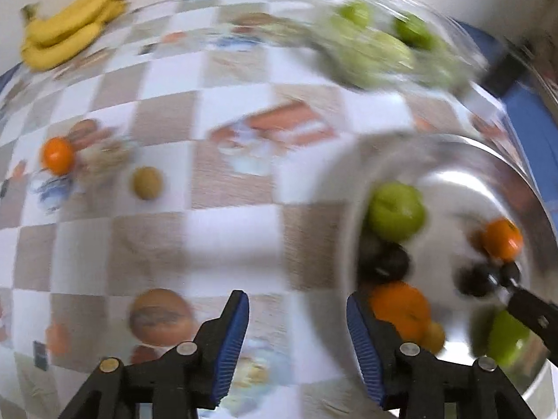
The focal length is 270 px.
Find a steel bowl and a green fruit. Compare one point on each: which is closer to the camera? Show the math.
Steel bowl: at (467, 185), depth ~ 20.6 cm
Green fruit: at (396, 211), depth ~ 14.8 cm
Comparison: 14.8 < 20.6
Answer: green fruit
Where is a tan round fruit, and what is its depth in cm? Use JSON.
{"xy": [147, 181], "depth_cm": 16.7}
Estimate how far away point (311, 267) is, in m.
0.178
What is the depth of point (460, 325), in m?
0.171
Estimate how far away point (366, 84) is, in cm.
21.9
